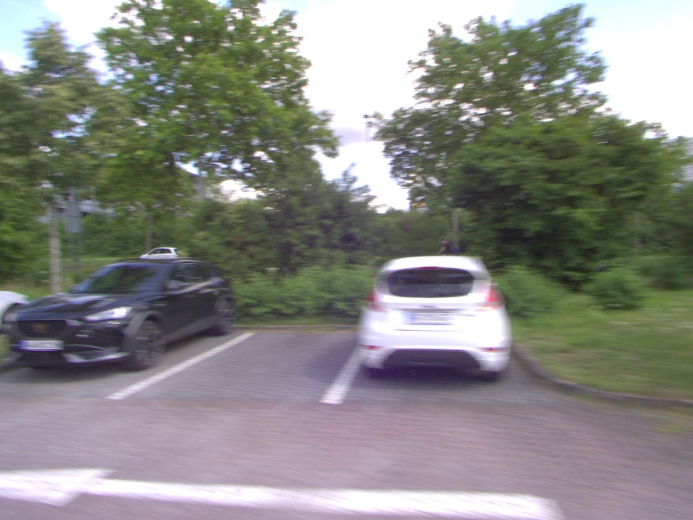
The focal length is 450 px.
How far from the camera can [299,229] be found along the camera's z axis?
1466cm

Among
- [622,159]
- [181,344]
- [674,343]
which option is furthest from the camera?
[622,159]

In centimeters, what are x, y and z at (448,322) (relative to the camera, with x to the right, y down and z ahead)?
(113, 67, 496)

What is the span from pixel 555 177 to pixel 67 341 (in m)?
12.2

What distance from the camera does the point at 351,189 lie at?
49.8ft

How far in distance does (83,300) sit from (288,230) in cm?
879

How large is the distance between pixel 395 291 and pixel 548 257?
965 cm

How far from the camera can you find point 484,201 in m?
14.2

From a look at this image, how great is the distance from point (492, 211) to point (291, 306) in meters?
7.44

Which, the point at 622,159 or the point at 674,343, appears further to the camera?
the point at 622,159

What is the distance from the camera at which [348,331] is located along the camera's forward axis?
9.03 meters

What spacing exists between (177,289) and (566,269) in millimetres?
11668

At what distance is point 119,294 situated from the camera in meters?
6.42

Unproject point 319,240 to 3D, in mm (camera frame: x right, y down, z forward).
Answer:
(-904, -631, 14837)

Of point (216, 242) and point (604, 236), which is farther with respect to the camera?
point (216, 242)

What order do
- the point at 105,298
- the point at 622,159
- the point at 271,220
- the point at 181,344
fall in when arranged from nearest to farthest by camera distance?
1. the point at 105,298
2. the point at 181,344
3. the point at 622,159
4. the point at 271,220

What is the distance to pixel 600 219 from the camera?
1207cm

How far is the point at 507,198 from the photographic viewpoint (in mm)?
12738

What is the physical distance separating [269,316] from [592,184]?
8946 millimetres

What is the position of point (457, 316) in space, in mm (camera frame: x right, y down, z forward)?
(1217, 599, 4905)

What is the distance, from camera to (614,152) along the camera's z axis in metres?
12.3

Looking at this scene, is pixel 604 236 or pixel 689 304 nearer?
pixel 689 304

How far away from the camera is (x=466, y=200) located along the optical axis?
1434cm
